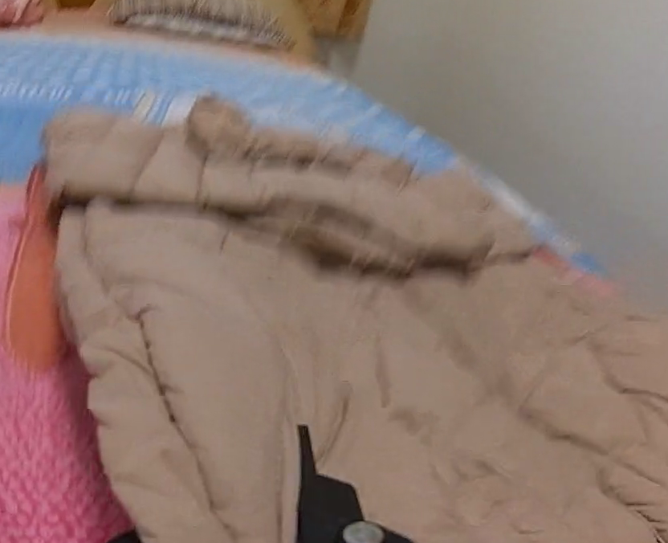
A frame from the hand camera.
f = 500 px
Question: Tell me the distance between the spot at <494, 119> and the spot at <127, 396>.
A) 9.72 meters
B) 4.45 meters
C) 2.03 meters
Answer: C) 2.03 meters

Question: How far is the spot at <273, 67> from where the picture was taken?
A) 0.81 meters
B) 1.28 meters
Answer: B) 1.28 meters

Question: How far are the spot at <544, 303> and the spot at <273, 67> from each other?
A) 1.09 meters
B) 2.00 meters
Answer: A) 1.09 meters

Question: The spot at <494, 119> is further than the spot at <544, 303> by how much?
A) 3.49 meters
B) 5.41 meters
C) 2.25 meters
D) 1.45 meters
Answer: D) 1.45 meters

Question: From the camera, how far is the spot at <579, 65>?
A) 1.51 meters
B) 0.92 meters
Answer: A) 1.51 meters

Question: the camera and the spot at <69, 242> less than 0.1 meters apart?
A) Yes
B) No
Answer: B) No

